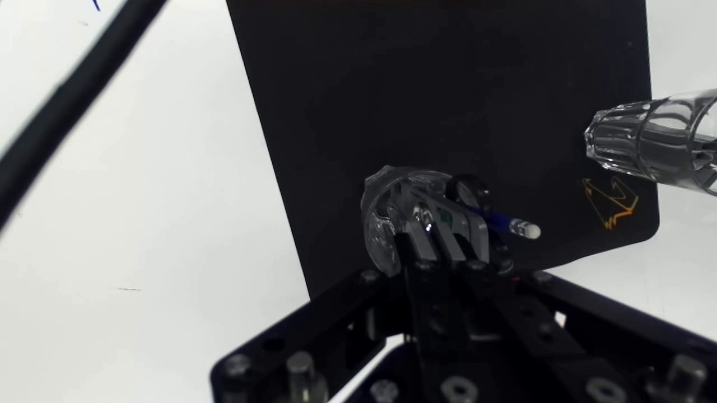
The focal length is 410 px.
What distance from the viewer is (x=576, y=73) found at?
1.274ft

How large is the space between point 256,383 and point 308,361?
12 mm

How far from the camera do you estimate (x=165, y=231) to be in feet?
1.28

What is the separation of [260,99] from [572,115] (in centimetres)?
29.9

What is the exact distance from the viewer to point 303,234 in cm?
40.0

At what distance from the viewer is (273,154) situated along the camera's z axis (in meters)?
0.38

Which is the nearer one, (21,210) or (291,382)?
(291,382)

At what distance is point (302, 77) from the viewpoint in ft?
1.21

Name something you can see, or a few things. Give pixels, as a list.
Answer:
- blue pencil (507, 223)

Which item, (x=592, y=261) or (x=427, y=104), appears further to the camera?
(x=592, y=261)

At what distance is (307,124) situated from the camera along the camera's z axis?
377 mm

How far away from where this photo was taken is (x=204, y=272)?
40.0cm

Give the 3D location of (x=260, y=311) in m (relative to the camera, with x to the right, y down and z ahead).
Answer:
(-0.100, 0.110, 0.414)

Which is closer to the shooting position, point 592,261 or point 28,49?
point 28,49

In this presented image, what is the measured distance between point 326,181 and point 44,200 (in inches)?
10.17

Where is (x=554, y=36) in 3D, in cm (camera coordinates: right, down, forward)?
(18.2, -15.5, 37.9)

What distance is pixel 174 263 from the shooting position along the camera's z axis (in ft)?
1.30

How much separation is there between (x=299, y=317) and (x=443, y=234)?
0.07 meters
